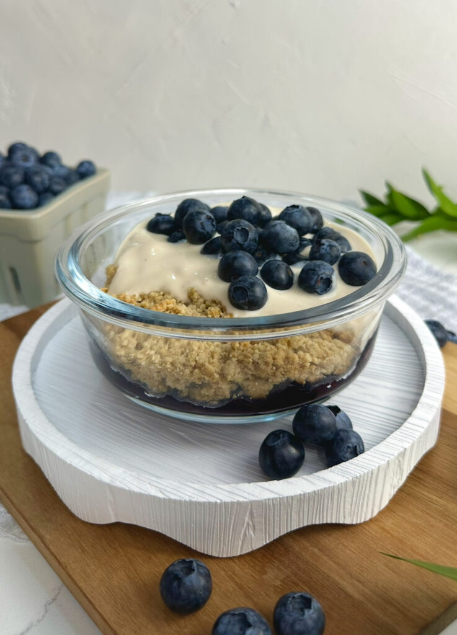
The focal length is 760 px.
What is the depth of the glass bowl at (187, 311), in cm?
29.8
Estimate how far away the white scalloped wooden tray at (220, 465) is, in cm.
30.5
